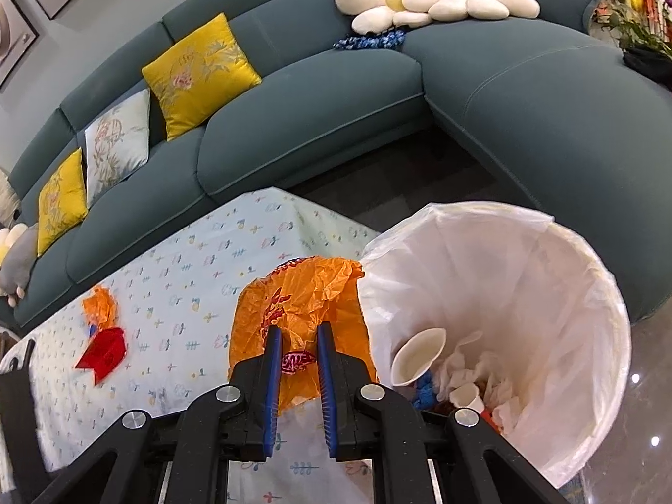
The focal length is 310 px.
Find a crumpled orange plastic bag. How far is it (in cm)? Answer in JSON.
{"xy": [298, 302], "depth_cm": 12.3}
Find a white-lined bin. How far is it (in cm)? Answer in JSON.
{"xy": [540, 322], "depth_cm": 24.9}
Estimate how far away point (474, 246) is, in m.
0.27
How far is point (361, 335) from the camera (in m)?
0.13
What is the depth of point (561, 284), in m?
0.21
